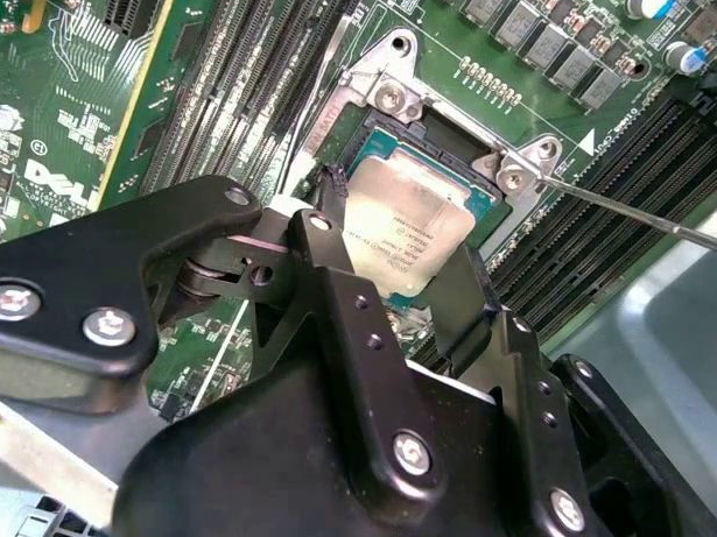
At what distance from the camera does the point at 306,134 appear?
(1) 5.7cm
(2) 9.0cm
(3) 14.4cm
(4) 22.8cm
(3)
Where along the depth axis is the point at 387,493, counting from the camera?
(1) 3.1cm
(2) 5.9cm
(2)
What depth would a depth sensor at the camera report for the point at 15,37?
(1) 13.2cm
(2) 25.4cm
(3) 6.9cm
(1)
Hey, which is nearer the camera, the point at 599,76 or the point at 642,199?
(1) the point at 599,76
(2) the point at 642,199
(1)
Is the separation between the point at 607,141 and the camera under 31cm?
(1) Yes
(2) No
(1)
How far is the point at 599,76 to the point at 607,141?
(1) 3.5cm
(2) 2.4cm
(2)
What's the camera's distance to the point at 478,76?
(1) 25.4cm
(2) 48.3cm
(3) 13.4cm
(3)
